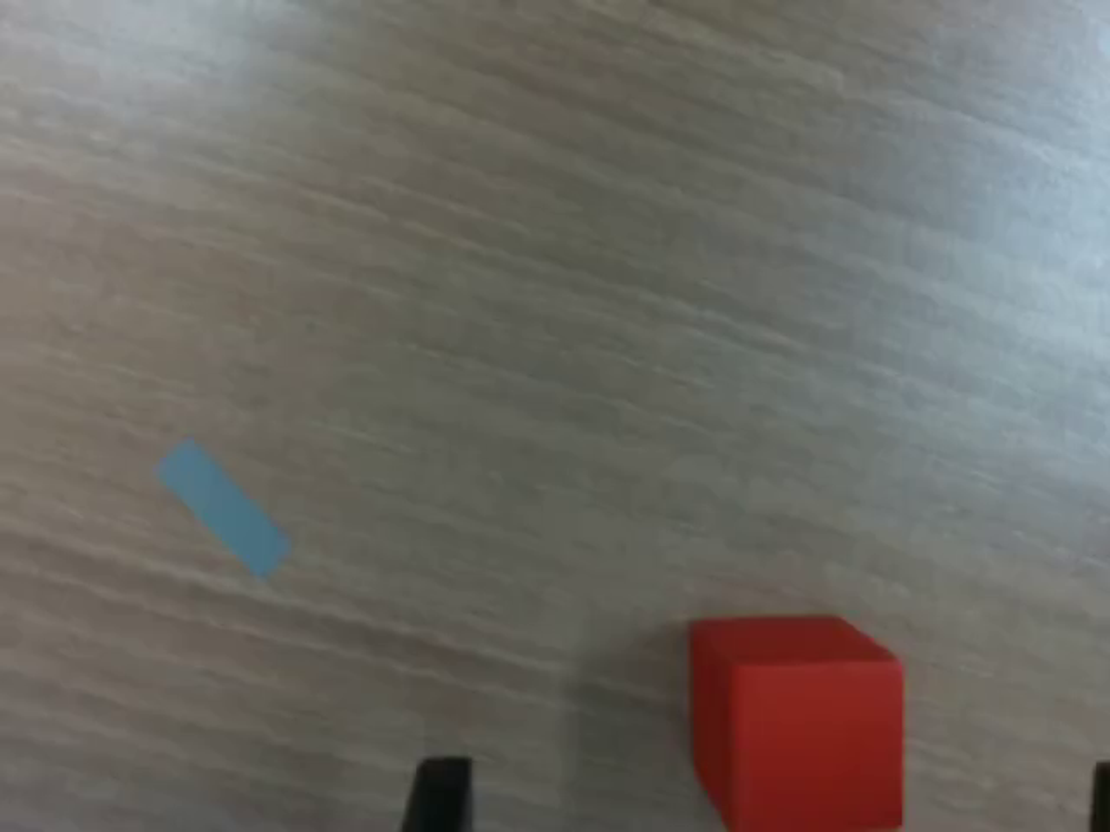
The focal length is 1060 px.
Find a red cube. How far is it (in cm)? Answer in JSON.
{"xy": [795, 697], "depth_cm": 15.0}
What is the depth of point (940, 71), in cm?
17.0
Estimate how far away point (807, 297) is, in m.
0.17
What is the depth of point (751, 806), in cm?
15.0
